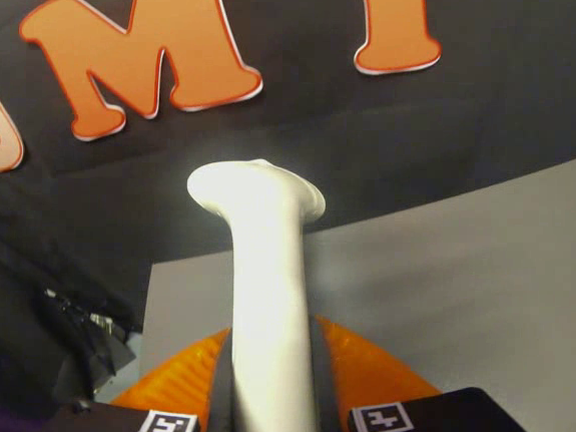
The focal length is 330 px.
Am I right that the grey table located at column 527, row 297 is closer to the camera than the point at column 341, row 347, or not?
No.
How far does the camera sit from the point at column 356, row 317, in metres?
That's 0.197 metres.
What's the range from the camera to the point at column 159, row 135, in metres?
Around 0.525 metres.
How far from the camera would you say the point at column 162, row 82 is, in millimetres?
The depth is 454 millimetres.
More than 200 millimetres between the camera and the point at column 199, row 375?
No.
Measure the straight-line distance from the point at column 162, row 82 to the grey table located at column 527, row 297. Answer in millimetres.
Roughly 552 millimetres.
